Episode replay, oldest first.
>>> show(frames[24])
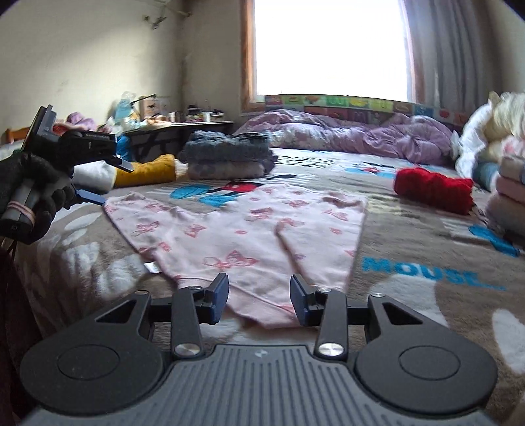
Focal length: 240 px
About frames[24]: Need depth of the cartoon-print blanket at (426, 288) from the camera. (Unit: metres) 0.19 m.
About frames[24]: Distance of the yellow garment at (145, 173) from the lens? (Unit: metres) About 0.60 m from the camera.
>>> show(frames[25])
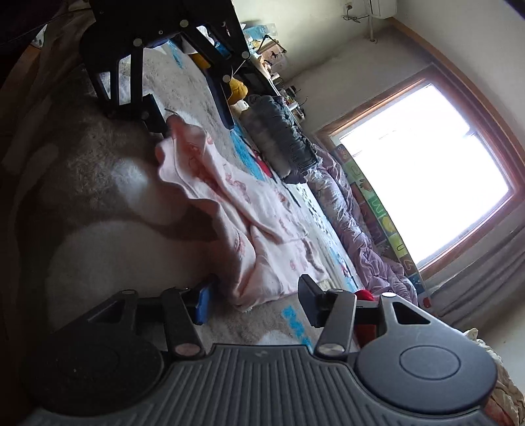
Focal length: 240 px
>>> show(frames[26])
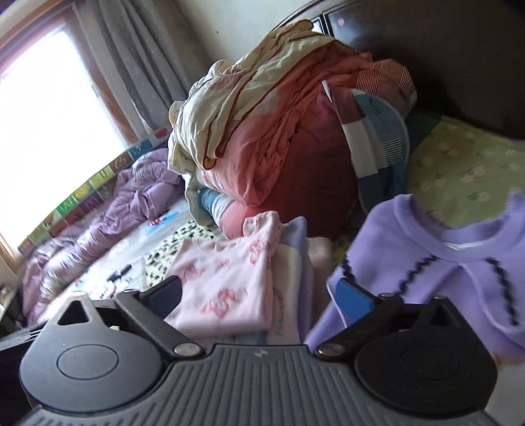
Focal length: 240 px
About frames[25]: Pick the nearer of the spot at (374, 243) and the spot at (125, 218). The spot at (125, 218) is the nearer one.
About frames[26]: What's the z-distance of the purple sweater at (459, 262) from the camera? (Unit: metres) About 0.14 m from the camera.
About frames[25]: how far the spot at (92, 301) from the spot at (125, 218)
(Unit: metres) Roughly 0.06 m in a straight line.
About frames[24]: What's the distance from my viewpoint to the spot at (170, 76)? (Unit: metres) Approximately 2.05 m.
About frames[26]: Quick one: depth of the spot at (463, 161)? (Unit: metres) 0.30 m from the camera.
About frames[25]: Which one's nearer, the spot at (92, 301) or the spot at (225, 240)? Going with the spot at (92, 301).
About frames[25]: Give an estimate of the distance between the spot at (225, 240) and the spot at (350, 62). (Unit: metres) ~2.65 m
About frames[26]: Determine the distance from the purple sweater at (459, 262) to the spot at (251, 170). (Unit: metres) Estimated: 0.33 m.
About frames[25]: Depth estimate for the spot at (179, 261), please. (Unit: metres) Around 0.15 m.
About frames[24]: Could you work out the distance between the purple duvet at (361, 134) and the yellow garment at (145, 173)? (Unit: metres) Close to 1.30 m.
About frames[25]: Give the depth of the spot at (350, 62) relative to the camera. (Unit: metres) Roughly 2.01 m.
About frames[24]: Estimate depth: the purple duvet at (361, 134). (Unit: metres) Close to 1.38 m.
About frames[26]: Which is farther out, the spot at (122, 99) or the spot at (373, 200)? The spot at (122, 99), by depth.
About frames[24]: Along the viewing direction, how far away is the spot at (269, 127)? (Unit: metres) The spot at (269, 127) sits about 1.67 m away.
